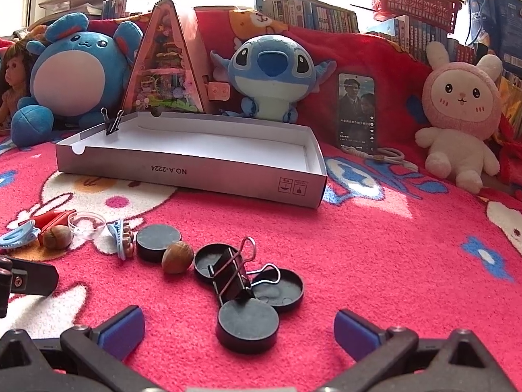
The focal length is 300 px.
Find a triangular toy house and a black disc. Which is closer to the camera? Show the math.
Triangular toy house: pixel (170, 74), depth ≈ 45.9 cm
Black disc: pixel (246, 323), depth ≈ 14.9 cm
Compare the depths: 14.9 < 45.9
Closer: black disc
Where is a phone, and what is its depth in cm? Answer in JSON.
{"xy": [356, 96], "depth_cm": 49.2}
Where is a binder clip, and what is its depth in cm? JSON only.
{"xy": [110, 123], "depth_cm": 38.9}
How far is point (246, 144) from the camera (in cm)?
43.4
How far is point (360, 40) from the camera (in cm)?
46.1
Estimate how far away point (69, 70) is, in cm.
40.4
